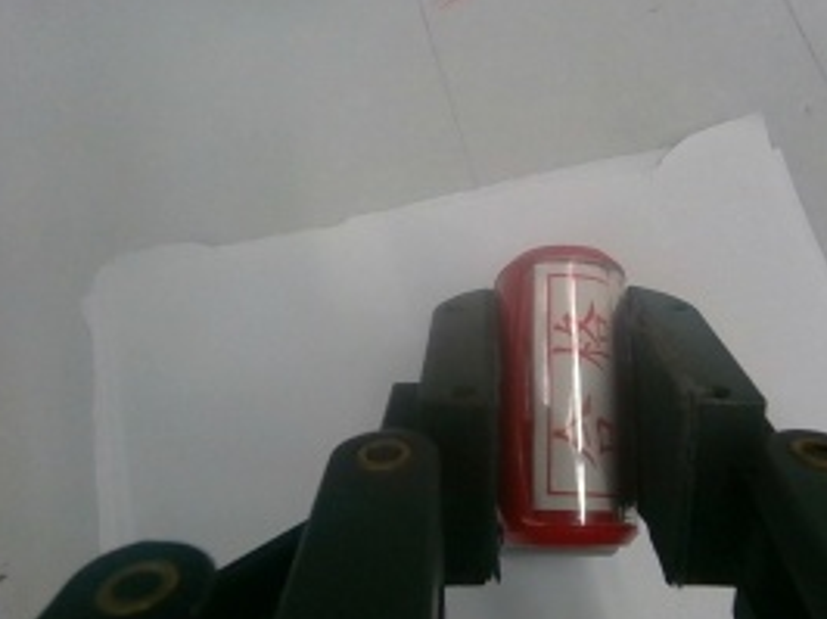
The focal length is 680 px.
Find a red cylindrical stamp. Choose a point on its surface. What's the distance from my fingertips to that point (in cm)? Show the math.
Where the fingertips would meet: pixel (553, 349), depth ~ 11.2 cm
Red cylindrical stamp: pixel (561, 284), depth ~ 9.6 cm
Forward = object depth - fingertip depth = 9.6 - 11.2 = -1.6 cm
Right of the fingertips ~ 0.0 cm
Down from the fingertips ~ -1.0 cm
Distance = sqrt(forward**2 + right**2 + down**2) = sqrt((-1.6)**2 + 0.0**2 + (-1.0)**2) = 1.9 cm
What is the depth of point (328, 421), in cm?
13.2
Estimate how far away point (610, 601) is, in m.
0.123
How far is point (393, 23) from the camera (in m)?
0.166
